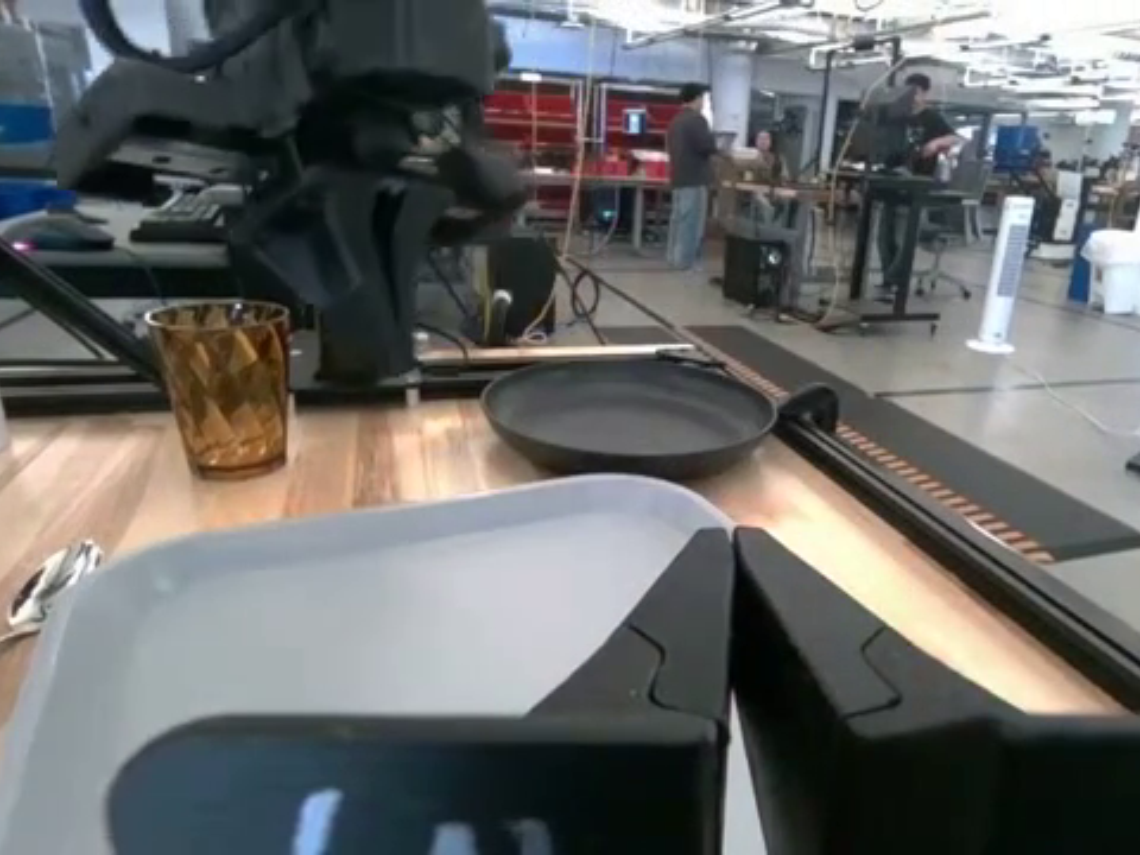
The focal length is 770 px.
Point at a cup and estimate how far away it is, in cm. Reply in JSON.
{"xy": [222, 340], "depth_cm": 50.5}
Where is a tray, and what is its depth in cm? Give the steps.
Location: (421, 609)
Endpoints: (6, 740), (714, 506)
Size in pixels = √((714 - 6)² + (740 - 506)²) = 746 px
Physical size ≈ 36.6 cm
Distance = focal length × physical size / size in pixels = 770 × 36.6 / 746 = 37.8 cm
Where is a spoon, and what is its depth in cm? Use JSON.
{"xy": [46, 580], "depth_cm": 40.7}
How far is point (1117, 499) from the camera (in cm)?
263.5
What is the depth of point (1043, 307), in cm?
536.7
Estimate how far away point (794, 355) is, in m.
4.141
